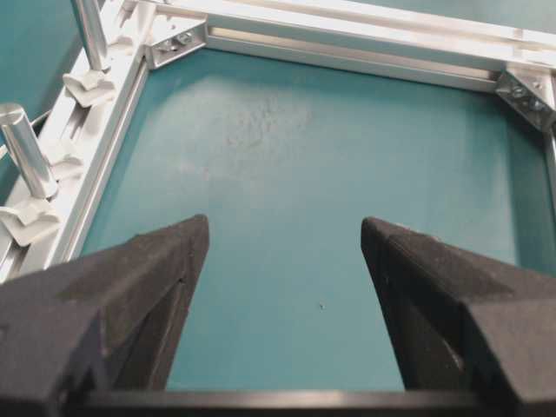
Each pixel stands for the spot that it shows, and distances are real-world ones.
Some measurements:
range point <517, 315> to point <381, 154>: 9.2 in
estimated depth of point <148, 247>: 5.0 in
camera depth of point <510, 119>: 13.3 in
front-most of point <281, 329>, point <381, 154>: point <281, 329>
point <243, 135> camera depth: 12.4 in
point <517, 315> camera depth: 3.5 in
viewer distance to point <415, 254>: 4.7 in
Distance (point <243, 135>, point <415, 254>): 8.1 in
